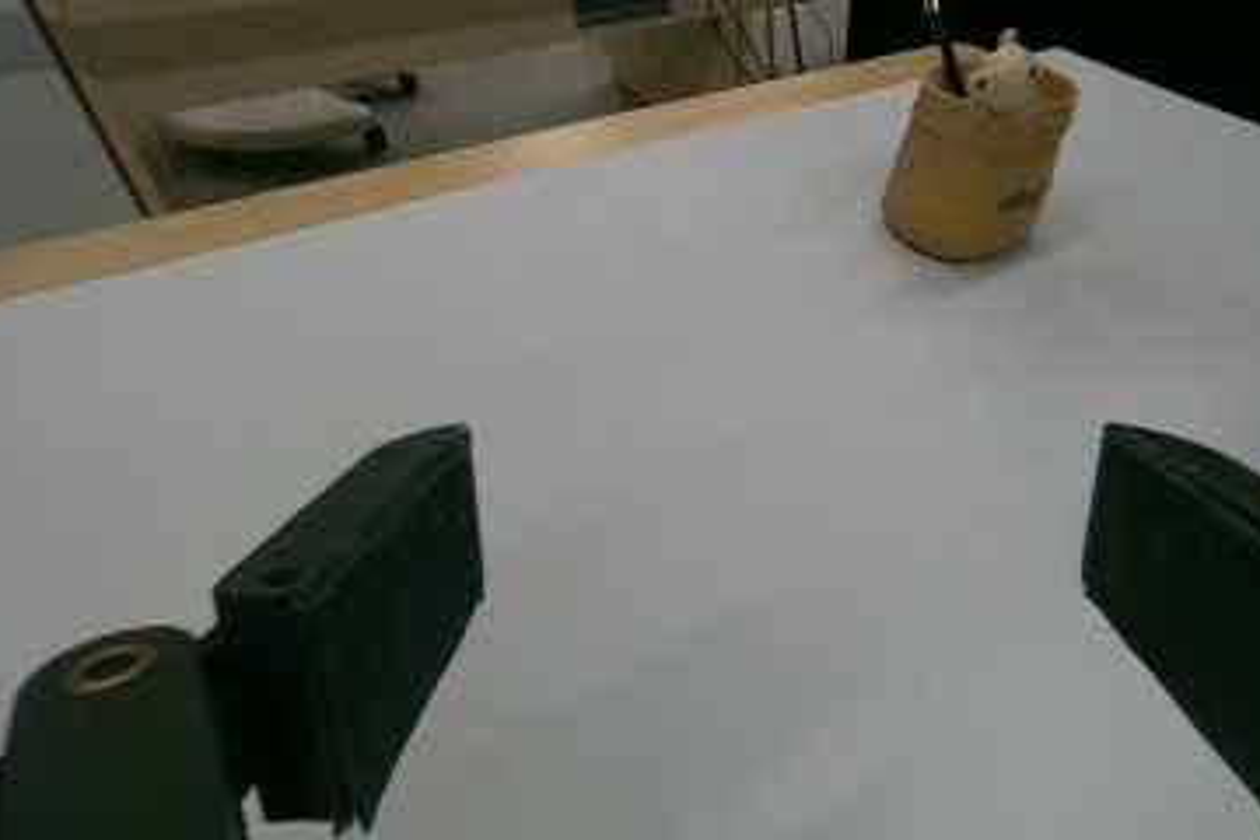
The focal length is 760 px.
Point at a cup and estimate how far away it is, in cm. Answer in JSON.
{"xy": [967, 183], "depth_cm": 35.9}
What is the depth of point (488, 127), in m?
1.865
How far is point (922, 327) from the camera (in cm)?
34.6
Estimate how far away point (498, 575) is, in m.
0.244
